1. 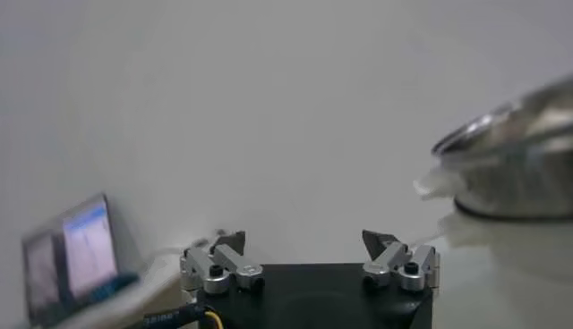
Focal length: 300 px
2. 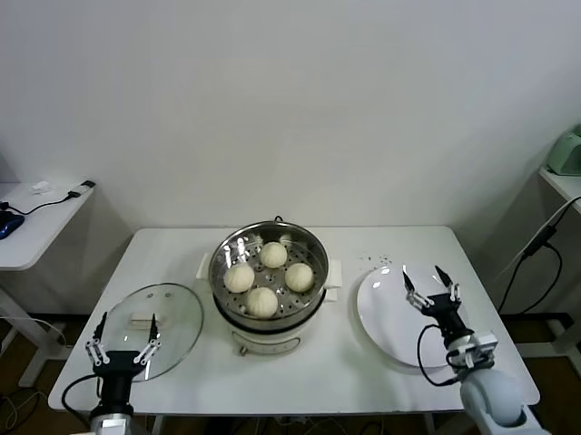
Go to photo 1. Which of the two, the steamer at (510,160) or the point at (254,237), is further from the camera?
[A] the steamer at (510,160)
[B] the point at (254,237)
[B] the point at (254,237)
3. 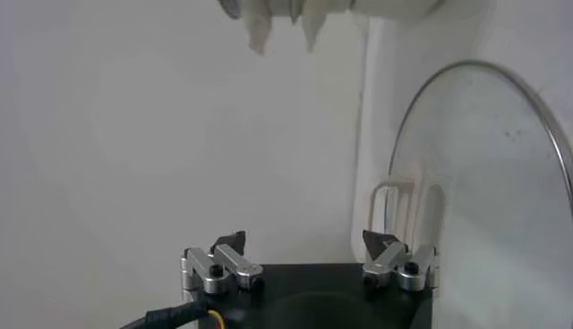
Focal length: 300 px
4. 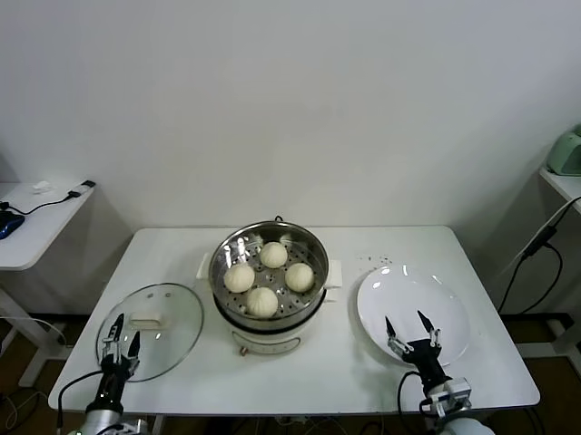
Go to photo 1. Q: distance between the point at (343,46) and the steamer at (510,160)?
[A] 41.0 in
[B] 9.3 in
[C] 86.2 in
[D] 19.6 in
[D] 19.6 in
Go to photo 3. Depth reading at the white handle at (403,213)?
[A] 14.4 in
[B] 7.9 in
[A] 14.4 in
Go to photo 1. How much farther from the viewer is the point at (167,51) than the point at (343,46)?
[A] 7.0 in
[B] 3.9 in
[B] 3.9 in
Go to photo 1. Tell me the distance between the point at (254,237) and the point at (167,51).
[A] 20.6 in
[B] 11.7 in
[A] 20.6 in
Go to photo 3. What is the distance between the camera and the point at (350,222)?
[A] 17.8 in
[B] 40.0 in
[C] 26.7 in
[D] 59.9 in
[C] 26.7 in
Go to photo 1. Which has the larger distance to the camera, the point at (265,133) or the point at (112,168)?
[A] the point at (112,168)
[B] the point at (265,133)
[A] the point at (112,168)
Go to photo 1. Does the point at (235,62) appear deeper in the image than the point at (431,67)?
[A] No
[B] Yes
[B] Yes
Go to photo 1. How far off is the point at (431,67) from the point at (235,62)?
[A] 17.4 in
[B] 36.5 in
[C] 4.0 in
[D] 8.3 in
[A] 17.4 in
